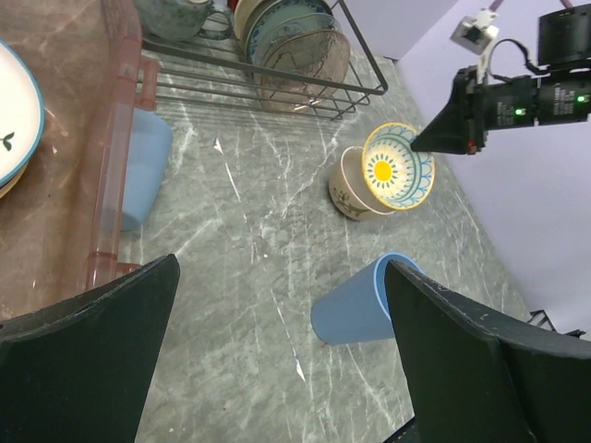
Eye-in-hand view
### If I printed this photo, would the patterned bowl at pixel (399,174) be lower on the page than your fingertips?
No.

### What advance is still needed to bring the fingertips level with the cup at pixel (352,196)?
26.6 cm from the fingertips.

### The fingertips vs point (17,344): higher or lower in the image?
In the image, the fingertips appear higher than point (17,344).

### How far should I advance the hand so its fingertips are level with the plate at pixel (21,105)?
The plate at pixel (21,105) is 19.2 cm ahead.

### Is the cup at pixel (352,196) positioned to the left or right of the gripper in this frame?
That's right.

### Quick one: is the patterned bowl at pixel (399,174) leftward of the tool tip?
No.

